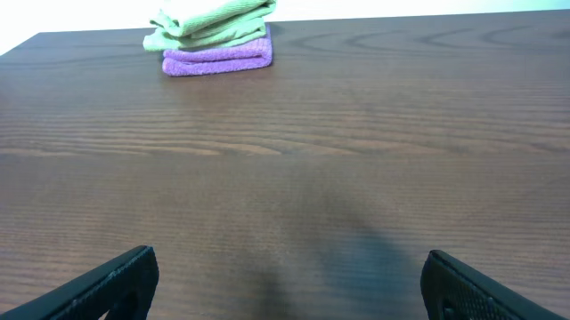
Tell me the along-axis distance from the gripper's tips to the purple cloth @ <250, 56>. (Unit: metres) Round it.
That'd be 0.36 m.
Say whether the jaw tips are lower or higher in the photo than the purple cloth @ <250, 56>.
In the photo, the jaw tips appear lower than the purple cloth @ <250, 56>.
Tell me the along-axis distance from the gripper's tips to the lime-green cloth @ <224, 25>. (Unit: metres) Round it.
That'd be 0.37 m.
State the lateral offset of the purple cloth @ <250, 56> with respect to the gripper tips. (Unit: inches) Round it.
Looks like 2 in left.
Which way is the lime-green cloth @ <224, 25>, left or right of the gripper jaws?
For the lime-green cloth @ <224, 25>, it's left.
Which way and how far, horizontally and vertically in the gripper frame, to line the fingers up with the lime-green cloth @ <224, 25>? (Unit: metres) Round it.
Shift 0.09 m left and 0.07 m up.
